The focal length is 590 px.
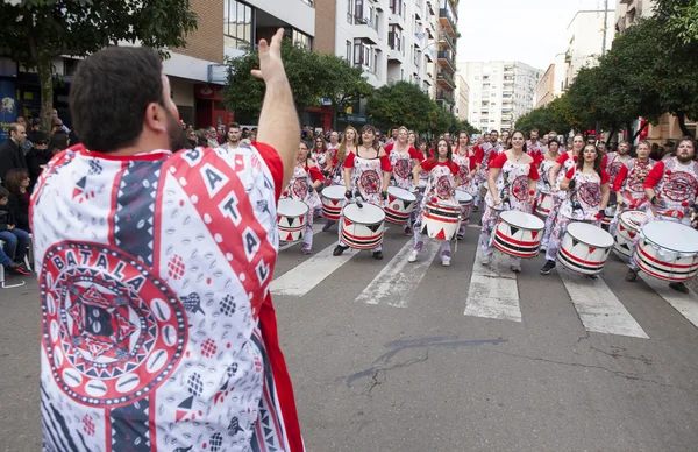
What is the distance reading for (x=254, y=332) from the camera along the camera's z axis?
1589 mm

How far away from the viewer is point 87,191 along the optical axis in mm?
1396

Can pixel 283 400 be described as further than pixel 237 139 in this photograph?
No

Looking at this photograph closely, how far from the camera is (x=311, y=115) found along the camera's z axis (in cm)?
3284

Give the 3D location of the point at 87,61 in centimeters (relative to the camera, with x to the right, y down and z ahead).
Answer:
(-62, -39, 139)

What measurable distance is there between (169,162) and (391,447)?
8.39 ft

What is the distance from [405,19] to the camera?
5284 cm

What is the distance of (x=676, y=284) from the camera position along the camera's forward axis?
26.3 feet

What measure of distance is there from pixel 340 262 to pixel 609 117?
20215mm

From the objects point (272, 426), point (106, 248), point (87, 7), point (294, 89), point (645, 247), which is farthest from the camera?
point (294, 89)

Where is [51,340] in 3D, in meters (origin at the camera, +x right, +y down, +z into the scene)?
(-0.77, 0.30, 1.53)

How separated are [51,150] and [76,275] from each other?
32.3ft

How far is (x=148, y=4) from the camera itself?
9.98m

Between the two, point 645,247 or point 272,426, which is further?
point 645,247

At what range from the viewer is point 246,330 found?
1.49 metres

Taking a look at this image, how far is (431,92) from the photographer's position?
74.1 meters

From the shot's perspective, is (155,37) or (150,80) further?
(155,37)

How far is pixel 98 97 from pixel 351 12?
38660 mm

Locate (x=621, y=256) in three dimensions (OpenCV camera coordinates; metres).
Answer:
(4.50, 0.51, 9.69)

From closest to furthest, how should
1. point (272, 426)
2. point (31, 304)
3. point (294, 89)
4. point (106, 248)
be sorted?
point (106, 248) → point (272, 426) → point (31, 304) → point (294, 89)

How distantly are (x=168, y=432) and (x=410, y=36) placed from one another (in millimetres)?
56648

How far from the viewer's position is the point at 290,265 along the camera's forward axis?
8.43 m

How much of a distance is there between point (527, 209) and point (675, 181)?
201cm
